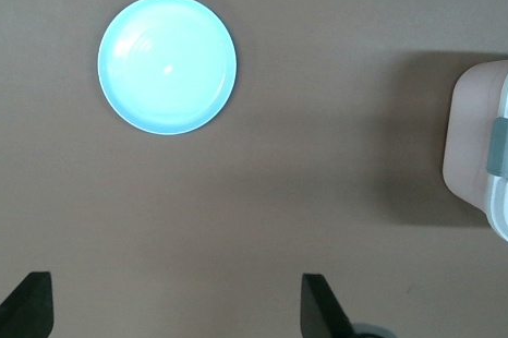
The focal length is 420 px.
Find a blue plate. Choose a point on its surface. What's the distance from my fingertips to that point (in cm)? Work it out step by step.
Where the fingertips would meet: pixel (176, 297), depth ≈ 16.4 cm
Blue plate: pixel (167, 57), depth ≈ 57.9 cm
Forward = object depth - fingertip depth = 57.9 - 16.4 = 41.5 cm
Right of the fingertips ≈ -3.8 cm
Down from the fingertips ≈ -17.2 cm
Total distance = sqrt(forward^2 + right^2 + down^2) = sqrt(41.5^2 + (-3.8)^2 + (-17.2)^2) = 45.1 cm
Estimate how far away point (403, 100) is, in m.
0.61
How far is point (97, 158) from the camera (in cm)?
60.6
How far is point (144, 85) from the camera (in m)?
0.58
